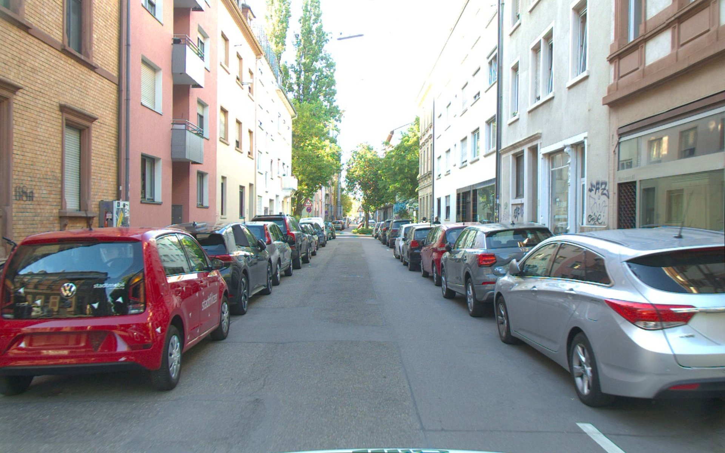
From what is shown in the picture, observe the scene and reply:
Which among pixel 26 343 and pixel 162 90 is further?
pixel 162 90

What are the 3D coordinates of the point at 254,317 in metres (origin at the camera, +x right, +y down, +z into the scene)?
(-1.85, 1.46, 9.90)

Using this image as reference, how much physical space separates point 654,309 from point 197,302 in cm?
444

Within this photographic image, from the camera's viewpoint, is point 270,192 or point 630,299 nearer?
point 630,299

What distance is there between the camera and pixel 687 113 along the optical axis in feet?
34.9

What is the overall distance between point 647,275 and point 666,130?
808 cm

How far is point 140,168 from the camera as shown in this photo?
17.5 metres

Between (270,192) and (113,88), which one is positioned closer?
(113,88)

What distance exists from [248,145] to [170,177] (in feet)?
47.8

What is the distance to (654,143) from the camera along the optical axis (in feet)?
40.5

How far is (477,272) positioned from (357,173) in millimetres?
63781

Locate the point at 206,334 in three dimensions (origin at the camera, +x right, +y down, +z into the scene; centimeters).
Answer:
(-184, 121, 690)

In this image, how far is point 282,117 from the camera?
5073 cm

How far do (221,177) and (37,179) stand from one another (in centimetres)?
1607

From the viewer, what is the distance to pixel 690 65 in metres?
10.3

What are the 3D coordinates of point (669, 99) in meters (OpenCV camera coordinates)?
(5.57, -2.17, 11.28)

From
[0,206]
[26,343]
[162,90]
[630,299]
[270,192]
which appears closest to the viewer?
[630,299]

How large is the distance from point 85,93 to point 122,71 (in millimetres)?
2282

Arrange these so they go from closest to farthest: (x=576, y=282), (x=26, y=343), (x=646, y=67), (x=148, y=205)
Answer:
(x=26, y=343)
(x=576, y=282)
(x=646, y=67)
(x=148, y=205)

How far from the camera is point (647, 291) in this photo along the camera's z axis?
4788mm

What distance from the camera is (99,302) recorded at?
5.33 m

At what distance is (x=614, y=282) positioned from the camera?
17.7ft

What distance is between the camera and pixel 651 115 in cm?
1196
